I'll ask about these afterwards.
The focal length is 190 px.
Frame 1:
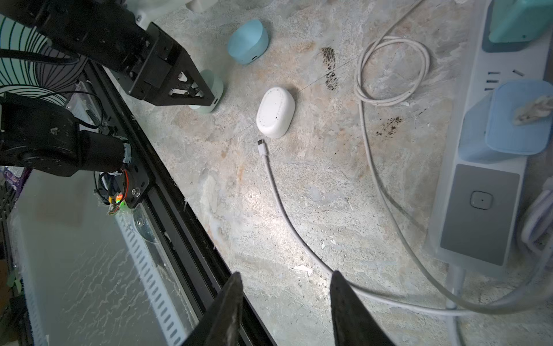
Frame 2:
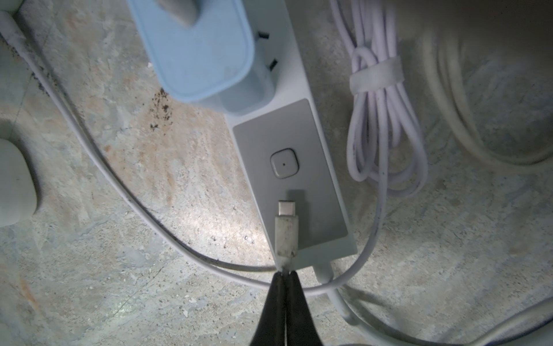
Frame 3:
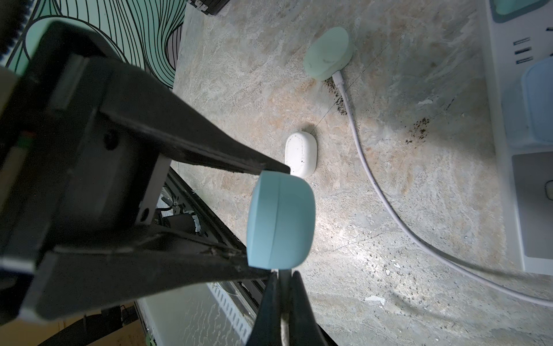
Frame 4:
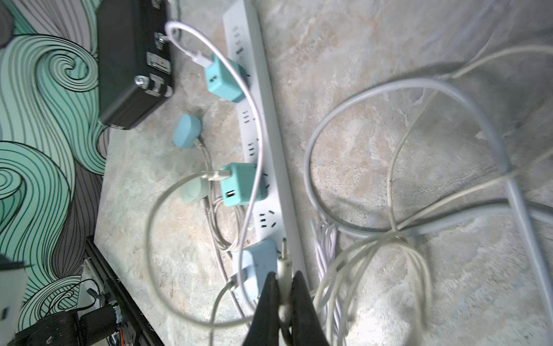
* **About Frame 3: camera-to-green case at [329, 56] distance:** 226 mm
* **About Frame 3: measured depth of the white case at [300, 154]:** 247 mm
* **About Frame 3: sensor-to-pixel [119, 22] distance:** 446 mm
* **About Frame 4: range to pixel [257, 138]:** 243 mm
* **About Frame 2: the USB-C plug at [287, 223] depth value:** 90 mm
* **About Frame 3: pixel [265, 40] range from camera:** 321 mm
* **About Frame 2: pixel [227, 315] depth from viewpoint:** 148 mm
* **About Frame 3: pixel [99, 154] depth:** 72 mm
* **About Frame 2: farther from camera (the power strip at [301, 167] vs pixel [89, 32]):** Pixel [89, 32]
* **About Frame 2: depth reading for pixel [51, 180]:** 148 mm
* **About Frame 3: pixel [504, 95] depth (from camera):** 136 mm
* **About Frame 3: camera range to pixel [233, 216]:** 375 mm
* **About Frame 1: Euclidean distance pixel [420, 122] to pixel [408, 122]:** 11 mm
